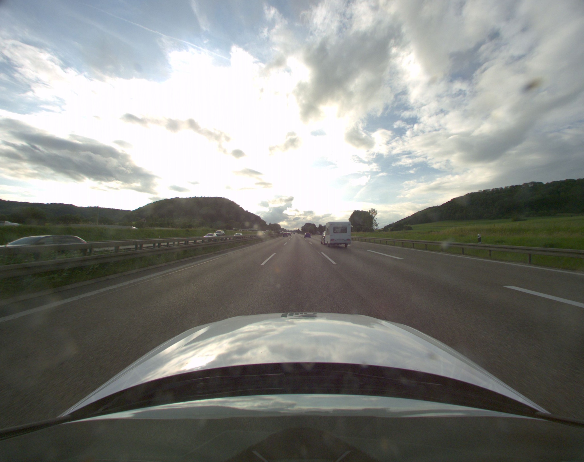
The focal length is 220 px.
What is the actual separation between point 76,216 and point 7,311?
98.2 meters

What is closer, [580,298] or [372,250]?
[580,298]

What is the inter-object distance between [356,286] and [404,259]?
22.0 ft

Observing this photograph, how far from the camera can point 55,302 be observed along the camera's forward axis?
4.97m

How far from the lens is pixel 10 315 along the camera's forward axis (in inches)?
167

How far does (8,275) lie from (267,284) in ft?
20.4

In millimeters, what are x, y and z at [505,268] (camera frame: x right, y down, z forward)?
(8229, 1487, 8571)

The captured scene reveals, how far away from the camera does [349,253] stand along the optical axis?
50.0ft

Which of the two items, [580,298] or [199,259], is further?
[199,259]

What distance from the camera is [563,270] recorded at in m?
7.88

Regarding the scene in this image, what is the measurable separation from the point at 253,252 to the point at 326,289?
12.1 meters

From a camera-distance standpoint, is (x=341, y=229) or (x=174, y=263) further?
(x=341, y=229)

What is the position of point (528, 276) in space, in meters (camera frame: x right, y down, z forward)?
(7.45, 1.48, 7.01)

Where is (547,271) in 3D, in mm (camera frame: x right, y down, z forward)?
(8847, 1462, 7699)

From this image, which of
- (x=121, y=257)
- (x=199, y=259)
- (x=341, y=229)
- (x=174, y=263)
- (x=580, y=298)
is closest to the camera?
(x=580, y=298)

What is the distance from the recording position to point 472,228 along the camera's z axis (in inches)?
1469

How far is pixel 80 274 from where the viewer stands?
7.09 m

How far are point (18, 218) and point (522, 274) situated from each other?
9973 cm

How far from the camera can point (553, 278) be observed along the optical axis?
6.74 m

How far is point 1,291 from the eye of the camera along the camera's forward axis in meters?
5.07

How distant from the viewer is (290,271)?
8.59 meters

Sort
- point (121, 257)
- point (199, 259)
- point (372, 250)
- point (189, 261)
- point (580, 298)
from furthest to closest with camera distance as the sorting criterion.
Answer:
point (372, 250), point (199, 259), point (189, 261), point (121, 257), point (580, 298)

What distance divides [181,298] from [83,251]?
5.37m
